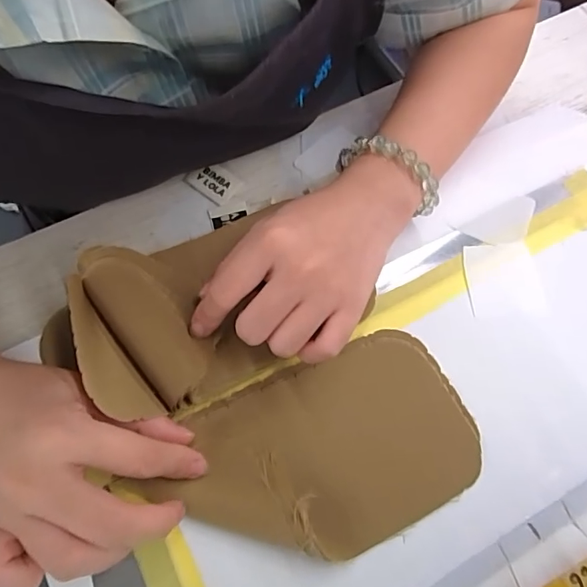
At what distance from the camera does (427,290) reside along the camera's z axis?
29.8 centimetres

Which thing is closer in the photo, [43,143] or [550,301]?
[43,143]

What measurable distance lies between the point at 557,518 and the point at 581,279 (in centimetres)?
14.8

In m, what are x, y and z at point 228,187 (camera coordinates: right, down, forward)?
(-0.048, -0.078, 0.344)

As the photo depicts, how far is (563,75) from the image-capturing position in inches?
16.04

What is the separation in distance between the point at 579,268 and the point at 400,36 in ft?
0.658

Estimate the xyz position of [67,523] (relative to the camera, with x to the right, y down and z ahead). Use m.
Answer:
(-0.093, 0.095, 0.193)

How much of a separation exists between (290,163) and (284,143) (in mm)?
20

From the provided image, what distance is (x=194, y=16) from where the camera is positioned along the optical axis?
231 millimetres

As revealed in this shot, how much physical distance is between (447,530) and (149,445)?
0.160m

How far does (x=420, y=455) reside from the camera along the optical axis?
258 millimetres

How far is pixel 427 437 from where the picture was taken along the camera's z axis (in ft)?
0.862

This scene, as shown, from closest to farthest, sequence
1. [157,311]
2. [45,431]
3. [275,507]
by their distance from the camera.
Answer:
1. [45,431]
2. [275,507]
3. [157,311]

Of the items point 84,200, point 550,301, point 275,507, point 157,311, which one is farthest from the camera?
point 84,200

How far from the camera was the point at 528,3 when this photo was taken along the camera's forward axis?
32.7cm

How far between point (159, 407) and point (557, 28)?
472 mm

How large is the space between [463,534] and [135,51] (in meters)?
0.306

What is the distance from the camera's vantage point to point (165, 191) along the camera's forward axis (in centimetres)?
34.5

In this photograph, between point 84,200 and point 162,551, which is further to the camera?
point 84,200

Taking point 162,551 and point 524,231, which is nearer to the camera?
point 162,551

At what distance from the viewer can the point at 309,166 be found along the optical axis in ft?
1.165

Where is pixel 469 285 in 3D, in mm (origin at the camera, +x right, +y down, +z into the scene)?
(113, -5, 300)

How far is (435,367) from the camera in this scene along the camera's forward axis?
10.91 inches
